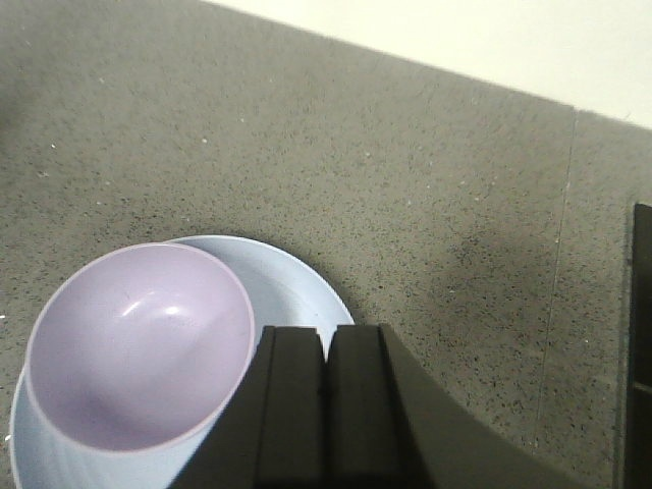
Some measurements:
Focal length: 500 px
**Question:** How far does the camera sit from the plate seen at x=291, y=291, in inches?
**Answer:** roughly 14.9 in

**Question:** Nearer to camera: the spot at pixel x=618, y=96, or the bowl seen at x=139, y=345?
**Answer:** the bowl seen at x=139, y=345

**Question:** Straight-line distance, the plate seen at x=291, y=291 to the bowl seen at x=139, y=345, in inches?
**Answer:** roughly 4.4 in

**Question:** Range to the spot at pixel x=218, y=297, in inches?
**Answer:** roughly 13.9 in

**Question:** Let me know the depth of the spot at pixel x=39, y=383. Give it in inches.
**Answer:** roughly 11.5 in

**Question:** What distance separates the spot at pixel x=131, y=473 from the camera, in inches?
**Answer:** roughly 12.5 in

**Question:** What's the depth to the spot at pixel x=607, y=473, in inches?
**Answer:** roughly 13.4 in

